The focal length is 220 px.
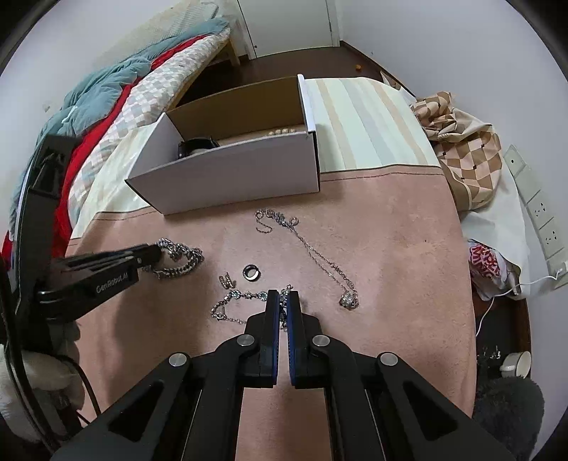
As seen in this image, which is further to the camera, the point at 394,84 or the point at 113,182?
the point at 394,84

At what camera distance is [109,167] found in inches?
12.98

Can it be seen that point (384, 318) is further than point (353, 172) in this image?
No

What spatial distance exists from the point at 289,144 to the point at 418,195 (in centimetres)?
13.4

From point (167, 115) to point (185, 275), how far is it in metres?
0.208

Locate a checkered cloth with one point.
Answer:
(469,149)

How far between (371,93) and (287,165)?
0.733 feet

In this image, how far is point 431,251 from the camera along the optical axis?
156 mm

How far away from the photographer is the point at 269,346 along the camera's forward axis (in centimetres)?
7.3

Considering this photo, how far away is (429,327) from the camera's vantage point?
0.132 m

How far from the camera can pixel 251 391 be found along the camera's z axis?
138 mm

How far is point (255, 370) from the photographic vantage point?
63mm

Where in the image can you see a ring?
(251, 273)

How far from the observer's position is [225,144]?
0.858 feet

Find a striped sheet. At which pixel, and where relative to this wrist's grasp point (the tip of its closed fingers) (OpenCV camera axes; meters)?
(366, 117), offset (0.108, -0.197, 0.109)

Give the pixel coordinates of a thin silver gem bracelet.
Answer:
(245, 296)

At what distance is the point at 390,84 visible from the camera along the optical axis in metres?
0.613

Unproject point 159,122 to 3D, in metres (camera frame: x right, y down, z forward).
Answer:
(-0.152, -0.146, 0.210)

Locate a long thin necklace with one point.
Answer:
(320, 257)

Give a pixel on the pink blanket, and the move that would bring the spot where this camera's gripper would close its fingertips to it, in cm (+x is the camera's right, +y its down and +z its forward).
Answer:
(391, 248), offset (8.9, -3.0, 3.6)

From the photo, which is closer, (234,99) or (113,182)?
(234,99)

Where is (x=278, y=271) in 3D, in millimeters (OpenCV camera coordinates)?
(-3, 25, 177)

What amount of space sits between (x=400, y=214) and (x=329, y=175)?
8.0cm
